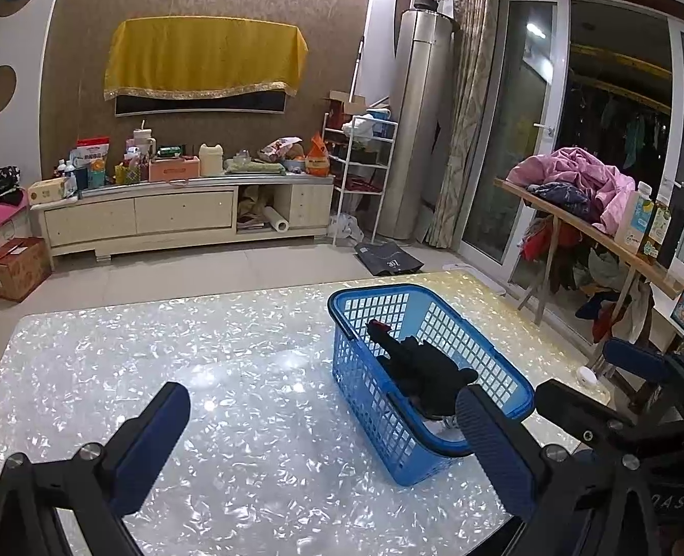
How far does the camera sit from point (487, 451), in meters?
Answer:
The image puts point (487, 451) at a depth of 0.08 m.
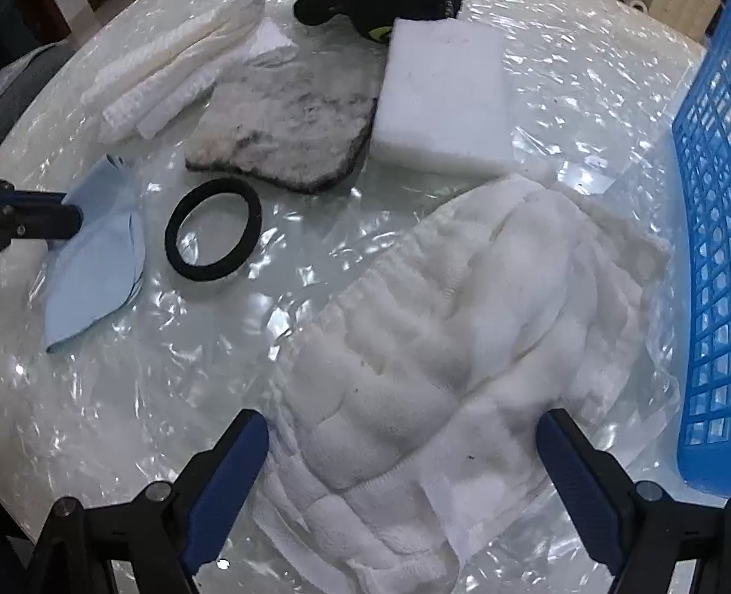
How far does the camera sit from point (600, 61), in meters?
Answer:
The image puts point (600, 61) at a depth of 0.16 m.
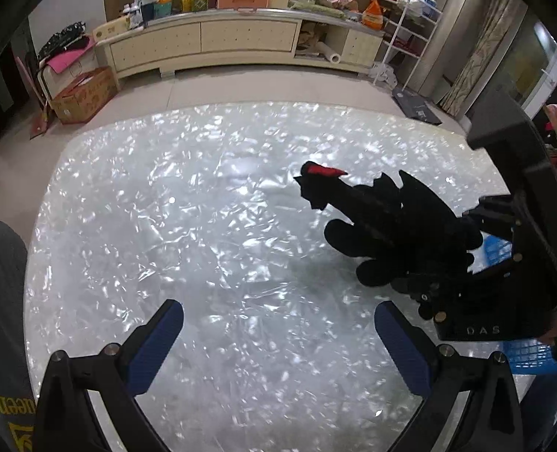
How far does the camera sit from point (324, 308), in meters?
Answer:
The image puts point (324, 308) at a depth of 0.17 m.
